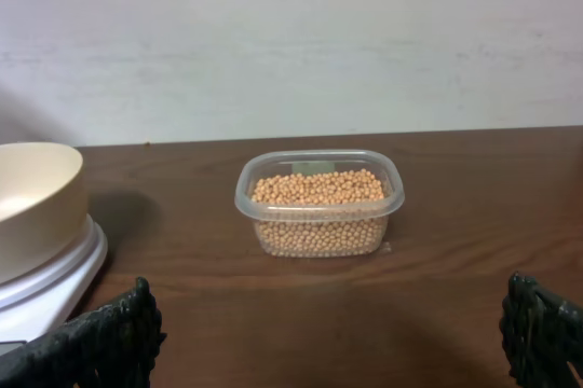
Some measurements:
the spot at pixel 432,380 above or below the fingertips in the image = below
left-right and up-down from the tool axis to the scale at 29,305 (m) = 0.235 to the left / 0.125 down
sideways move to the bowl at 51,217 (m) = 0.215 to the left
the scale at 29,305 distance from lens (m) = 0.275
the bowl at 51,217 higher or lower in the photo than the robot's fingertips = higher
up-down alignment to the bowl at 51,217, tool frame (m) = 0.059 down
